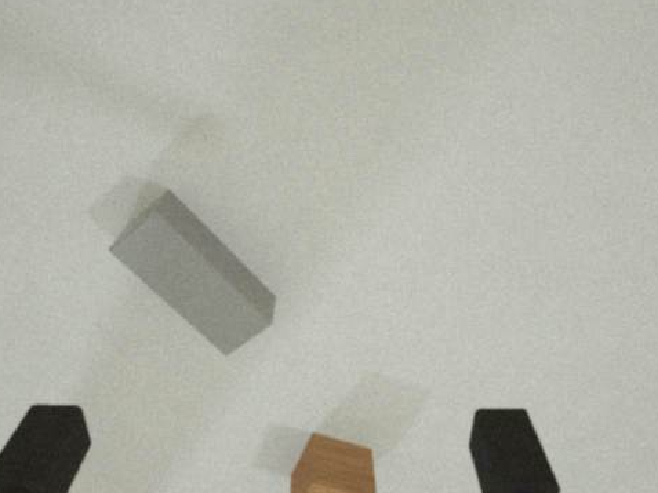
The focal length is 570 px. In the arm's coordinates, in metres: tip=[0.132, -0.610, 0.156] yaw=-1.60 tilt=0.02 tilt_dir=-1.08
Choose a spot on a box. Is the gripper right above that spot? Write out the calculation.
Box: at (195, 273)
Where the gripper would land: (298, 208)
Error right in the picture ~ -0.038 m
Error up in the picture ~ -0.016 m
Picture right, in the arm's axes = (cos(yaw), sin(yaw)) = (cos(-1.60), sin(-1.60)) = (-0.029, -1.000)
Picture up, in the arm's axes = (-sin(yaw), cos(yaw)) = (1.000, -0.029)
Move = error right * picture right + error up * picture up = -0.038 * (-0.029, -1.000) + (-0.016) * (1.000, -0.029) = (-0.015, 0.038) m
Goal = tip + move = (0.132, -0.610) + (-0.015, 0.038) = (0.117, -0.572) m
Length of the move = sqrt((-0.015)**2 + 0.038**2) = 0.041 m
Lined up (within 0.02 m)? 0.041 >= 0.02, so no
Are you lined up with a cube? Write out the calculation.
Cube: at (331, 488)
Where the gripper would land: (298, 208)
Error right in the picture ~ 0.013 m
Error up in the picture ~ -0.120 m
Picture right, in the arm's axes = (cos(yaw), sin(yaw)) = (cos(-1.60), sin(-1.60)) = (-0.029, -1.000)
Picture up, in the arm's axes = (-sin(yaw), cos(yaw)) = (1.000, -0.029)
Move = error right * picture right + error up * picture up = 0.013 * (-0.029, -1.000) + (-0.120) * (1.000, -0.029) = (-0.120, -0.010) m
Goal = tip + move = (0.132, -0.610) + (-0.120, -0.010) = (0.012, -0.620) m
Length of the move = sqrt((-0.120)**2 + (-0.010)**2) = 0.120 m
Lined up (within 0.02 m)? 0.120 >= 0.02, so no
